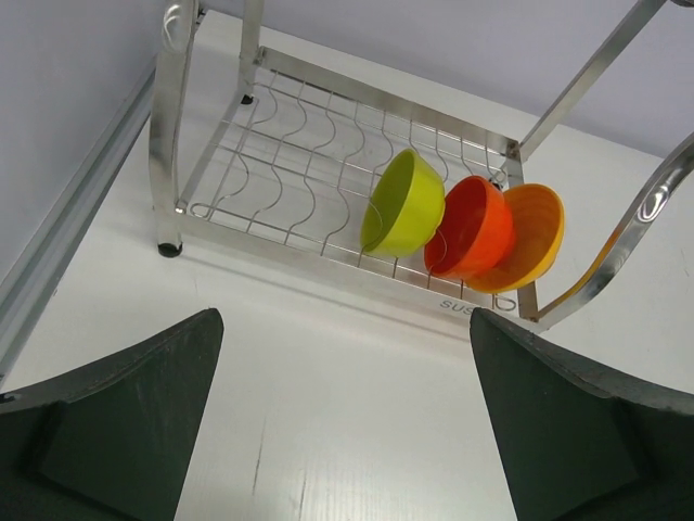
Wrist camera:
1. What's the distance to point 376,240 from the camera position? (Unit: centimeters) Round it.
The camera is 42 cm from point 376,240.
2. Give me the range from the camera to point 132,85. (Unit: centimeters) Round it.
Somewhere near 54 cm.
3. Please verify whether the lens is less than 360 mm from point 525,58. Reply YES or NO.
NO
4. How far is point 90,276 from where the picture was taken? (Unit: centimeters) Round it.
It's about 40 cm away.
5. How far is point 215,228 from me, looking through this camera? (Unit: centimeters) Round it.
Around 39 cm.
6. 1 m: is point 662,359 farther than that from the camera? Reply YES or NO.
NO
